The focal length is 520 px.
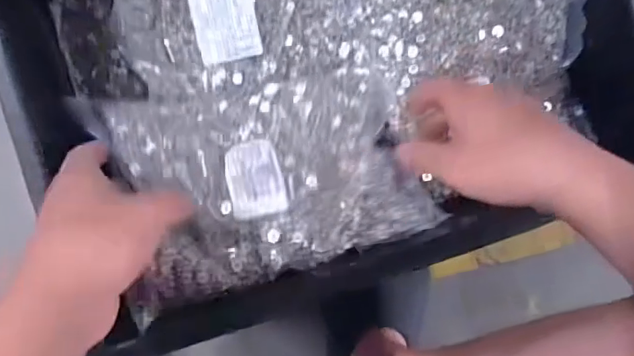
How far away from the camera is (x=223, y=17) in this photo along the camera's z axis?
1.371 feet

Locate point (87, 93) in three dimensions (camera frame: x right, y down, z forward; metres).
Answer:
(-0.200, -0.074, 0.447)

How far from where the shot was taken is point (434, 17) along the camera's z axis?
17.73 inches

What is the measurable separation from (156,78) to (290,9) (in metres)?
0.126

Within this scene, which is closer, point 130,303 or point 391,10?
point 130,303

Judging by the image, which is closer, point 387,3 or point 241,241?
point 241,241

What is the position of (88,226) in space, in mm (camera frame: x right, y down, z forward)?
(-111, 24, 249)

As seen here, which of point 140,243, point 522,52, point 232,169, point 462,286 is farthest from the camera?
point 462,286

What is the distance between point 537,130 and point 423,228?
139 millimetres

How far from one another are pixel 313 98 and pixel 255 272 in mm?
143

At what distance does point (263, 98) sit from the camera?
414 mm

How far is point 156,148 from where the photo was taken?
0.376 meters

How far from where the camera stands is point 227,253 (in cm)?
37.2

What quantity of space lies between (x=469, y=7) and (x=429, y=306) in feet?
1.191

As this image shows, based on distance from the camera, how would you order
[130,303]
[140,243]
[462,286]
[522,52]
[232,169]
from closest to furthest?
[140,243] → [130,303] → [232,169] → [522,52] → [462,286]

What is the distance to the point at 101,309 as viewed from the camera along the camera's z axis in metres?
0.263

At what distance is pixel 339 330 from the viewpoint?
2.176 ft

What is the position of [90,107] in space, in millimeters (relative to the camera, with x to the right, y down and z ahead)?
(-170, -53, 386)

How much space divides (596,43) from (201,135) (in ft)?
1.134

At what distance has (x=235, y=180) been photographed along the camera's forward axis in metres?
0.394

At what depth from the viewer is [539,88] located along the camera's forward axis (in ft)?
1.490

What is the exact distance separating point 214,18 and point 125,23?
0.073 metres

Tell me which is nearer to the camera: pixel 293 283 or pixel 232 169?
pixel 232 169
